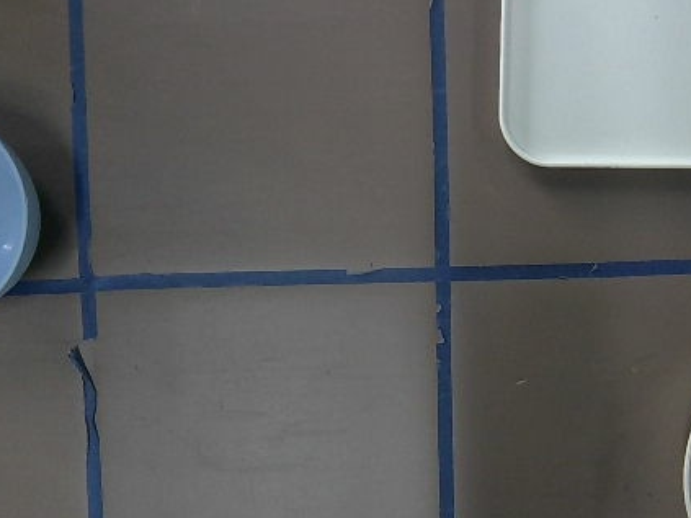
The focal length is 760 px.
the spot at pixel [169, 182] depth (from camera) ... 52.3 cm
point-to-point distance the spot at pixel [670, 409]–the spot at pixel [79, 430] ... 40.1 cm
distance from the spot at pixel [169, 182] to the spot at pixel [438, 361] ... 21.8 cm
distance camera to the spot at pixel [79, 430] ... 52.8 cm
